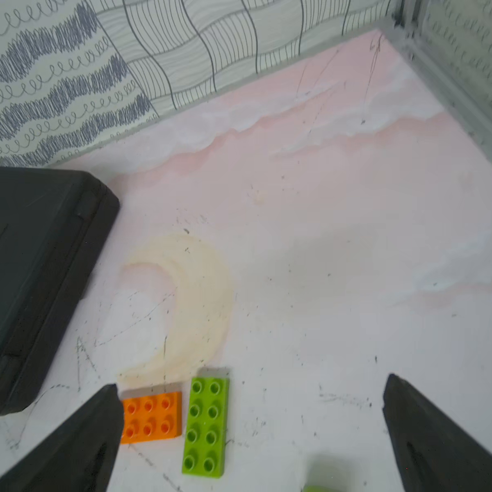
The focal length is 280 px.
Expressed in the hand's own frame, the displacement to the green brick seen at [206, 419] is 3.7 cm to the left, 13.0 cm down and 7.5 cm forward.
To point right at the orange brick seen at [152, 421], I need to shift 8.4 cm to the left and 14.2 cm down.
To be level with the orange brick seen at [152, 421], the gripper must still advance 8.0 cm.
